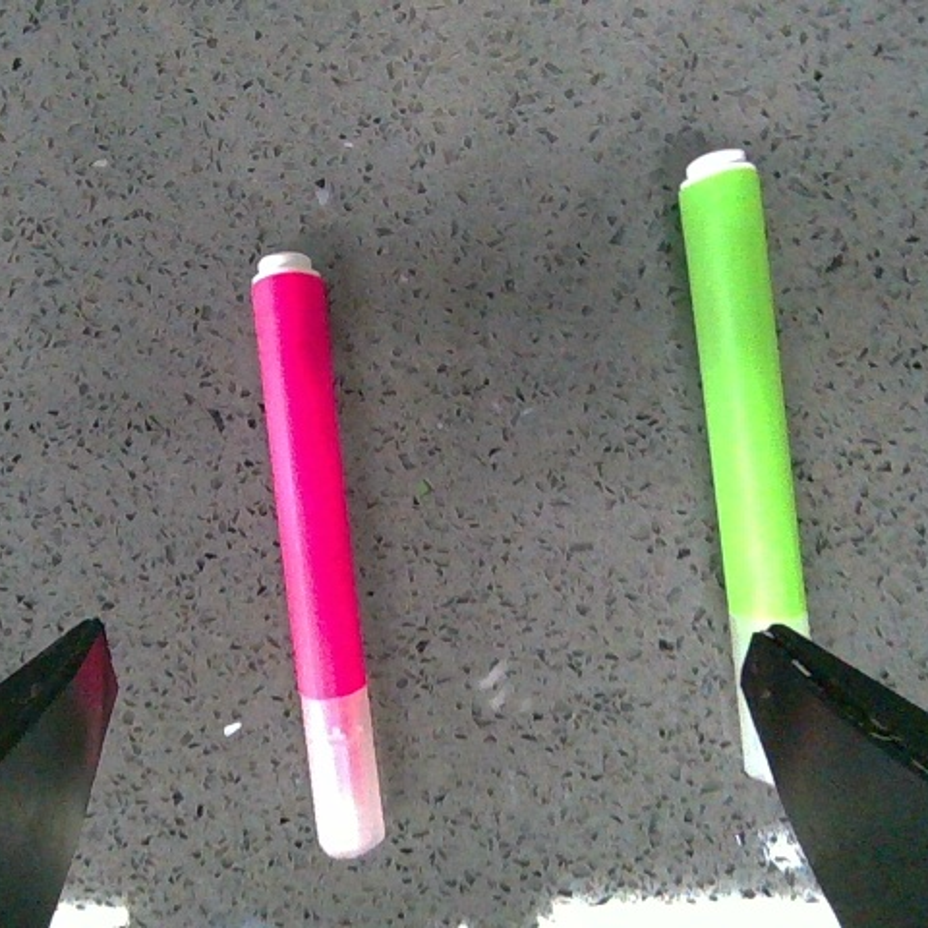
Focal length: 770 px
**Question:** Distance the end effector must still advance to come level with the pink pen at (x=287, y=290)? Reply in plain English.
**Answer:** Only counting the approach direction, the pink pen at (x=287, y=290) is forward of the fingertip plane by 84 mm.

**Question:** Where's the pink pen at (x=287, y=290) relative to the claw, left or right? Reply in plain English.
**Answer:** To grasp the pink pen at (x=287, y=290), the jaws have to slide left.

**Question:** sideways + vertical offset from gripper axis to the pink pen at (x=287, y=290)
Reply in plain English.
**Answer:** To line the gripper up with the pink pen at (x=287, y=290) in its own frame, it should move 22 mm left and 22 mm up.

